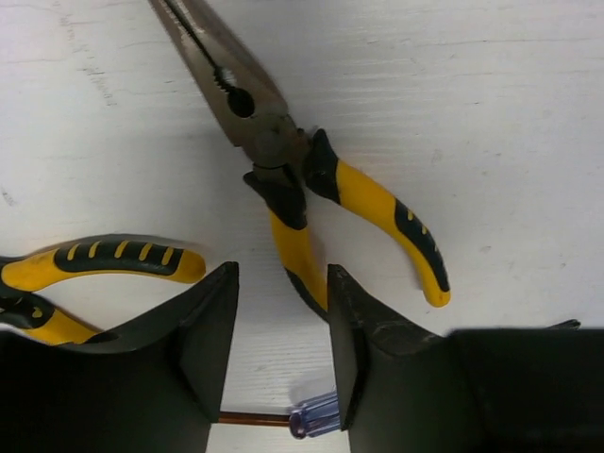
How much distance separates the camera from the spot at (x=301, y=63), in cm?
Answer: approximately 11.8 centimetres
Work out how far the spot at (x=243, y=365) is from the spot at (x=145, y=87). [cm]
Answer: approximately 15.2 centimetres
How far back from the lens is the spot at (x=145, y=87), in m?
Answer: approximately 0.122 metres
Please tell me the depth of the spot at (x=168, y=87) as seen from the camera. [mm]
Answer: approximately 122 millimetres
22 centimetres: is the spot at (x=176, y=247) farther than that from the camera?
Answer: no
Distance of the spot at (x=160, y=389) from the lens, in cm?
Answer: approximately 6.9 centimetres
